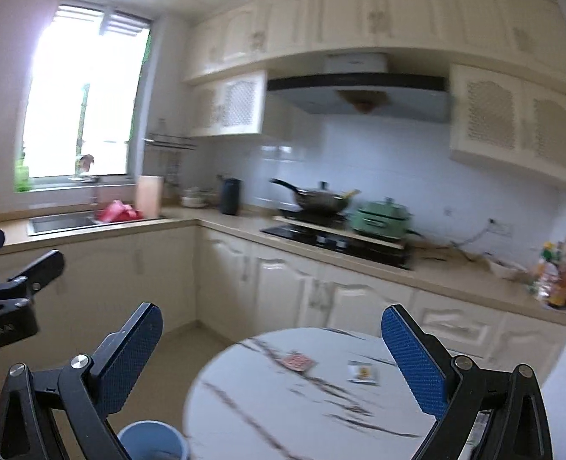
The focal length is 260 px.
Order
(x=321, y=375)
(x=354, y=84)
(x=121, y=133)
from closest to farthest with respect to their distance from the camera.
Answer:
(x=321, y=375) → (x=354, y=84) → (x=121, y=133)

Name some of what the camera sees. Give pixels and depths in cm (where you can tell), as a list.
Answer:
- wok [316, 200]: 125.7 cm
- green pot [383, 219]: 102.4 cm
- blue bin [150, 453]
- round white marble table [316, 416]: 37.4 cm
- red wrapper [297, 361]: 52.7 cm
- sink [61, 221]: 99.6 cm

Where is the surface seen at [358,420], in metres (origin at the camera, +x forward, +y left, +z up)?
(0.364, -0.140, -0.340)

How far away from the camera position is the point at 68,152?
1177 millimetres

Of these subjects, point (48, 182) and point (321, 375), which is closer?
point (321, 375)

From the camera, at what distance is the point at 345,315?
106.4cm

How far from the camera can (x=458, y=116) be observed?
2.926 feet

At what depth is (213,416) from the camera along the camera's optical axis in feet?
1.15

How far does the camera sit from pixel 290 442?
0.32 meters

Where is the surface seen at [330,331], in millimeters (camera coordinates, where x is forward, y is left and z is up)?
(657, -128, -270)

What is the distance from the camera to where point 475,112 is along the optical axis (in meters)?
0.84

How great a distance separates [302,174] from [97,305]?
4.730 feet

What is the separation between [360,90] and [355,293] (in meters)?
0.88

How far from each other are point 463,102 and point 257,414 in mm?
1325

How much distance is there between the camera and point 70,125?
3.757ft

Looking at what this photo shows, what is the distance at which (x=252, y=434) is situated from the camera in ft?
1.06

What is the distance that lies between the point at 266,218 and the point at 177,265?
2.109 ft

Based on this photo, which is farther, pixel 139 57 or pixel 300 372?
pixel 139 57
